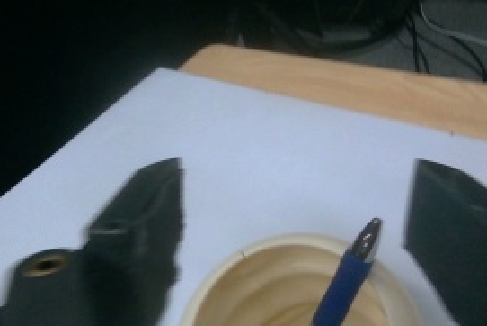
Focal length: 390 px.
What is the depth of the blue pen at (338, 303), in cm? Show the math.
Actual span ≈ 1.1 cm
Edge pixels: (324, 296), (350, 309)
Span in pixels = √((350 − 324)² + (309 − 296)²) = 29 px
Depth = focal length × actual span / span in pixels = 390 × 1.1 / 29 = 14.8 cm
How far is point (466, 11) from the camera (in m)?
1.55
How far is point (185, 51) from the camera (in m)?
1.35
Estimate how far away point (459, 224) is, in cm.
7.8
